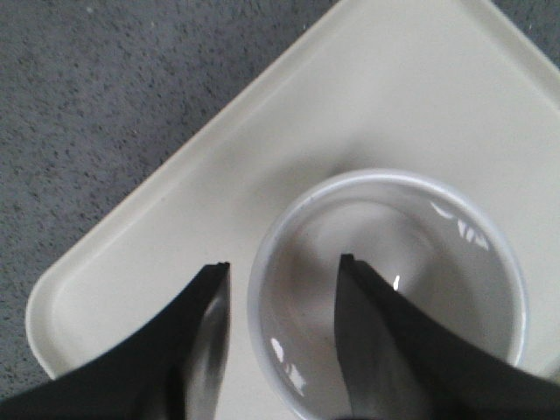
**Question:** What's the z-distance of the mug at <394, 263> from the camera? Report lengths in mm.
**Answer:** around 230 mm

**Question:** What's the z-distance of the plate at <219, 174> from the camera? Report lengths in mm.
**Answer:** around 241 mm

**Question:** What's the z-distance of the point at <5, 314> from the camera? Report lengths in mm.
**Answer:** around 249 mm

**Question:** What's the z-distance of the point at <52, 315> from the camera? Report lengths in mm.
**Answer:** around 242 mm

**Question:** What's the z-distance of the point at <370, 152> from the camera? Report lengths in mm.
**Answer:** around 236 mm

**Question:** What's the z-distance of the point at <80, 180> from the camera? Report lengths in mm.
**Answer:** around 250 mm

